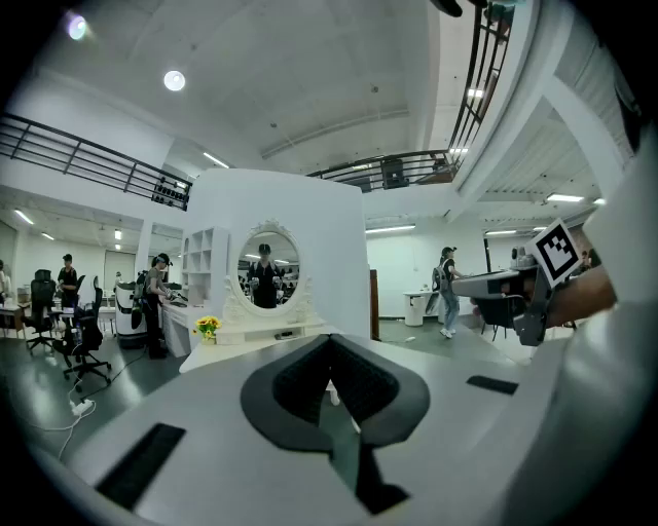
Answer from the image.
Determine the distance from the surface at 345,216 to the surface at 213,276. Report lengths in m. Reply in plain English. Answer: Straight-line distance, the surface at 345,216 to the surface at 213,276: 1.88 meters.
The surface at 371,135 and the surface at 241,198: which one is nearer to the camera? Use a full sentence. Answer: Out of the surface at 371,135 and the surface at 241,198, closest to the camera is the surface at 241,198.
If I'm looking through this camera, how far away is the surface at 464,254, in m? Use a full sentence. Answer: From the viewpoint of this photo, the surface at 464,254 is 3.15 meters away.
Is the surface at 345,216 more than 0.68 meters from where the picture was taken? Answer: Yep.
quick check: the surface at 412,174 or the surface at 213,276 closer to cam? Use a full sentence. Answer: Depth-wise, of the surface at 412,174 and the surface at 213,276, the nearer is the surface at 213,276.
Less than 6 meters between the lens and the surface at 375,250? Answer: Yep.
